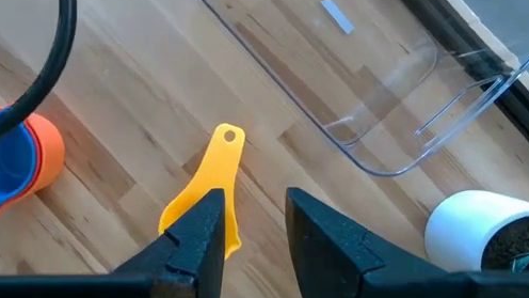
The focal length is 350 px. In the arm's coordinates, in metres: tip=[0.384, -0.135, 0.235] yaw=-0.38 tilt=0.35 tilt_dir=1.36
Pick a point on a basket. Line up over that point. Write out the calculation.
Basket: pixel (337, 77)
Where the gripper would land: (251, 157)
Gap right in the picture ≈ 0.085 m
Gap up in the picture ≈ 0.081 m
Picture right, in the arm's axes = (cos(yaw), sin(yaw)) = (cos(-0.38), sin(-0.38)) = (0.929, -0.371)
Picture up, in the arm's axes = (-sin(yaw), cos(yaw)) = (0.371, 0.929)
Move = gap right × picture right + gap up × picture up = 0.085 × (0.929, -0.371) + 0.081 × (0.371, 0.929) = (0.109, 0.044) m
New position = tip + move = (0.384, -0.135) + (0.109, 0.044) = (0.493, -0.091) m
Distance to move = √(0.109² + 0.044²) = 0.118 m
Lined up already (within 0.02 m)? 0.118 ≥ 0.02, so no
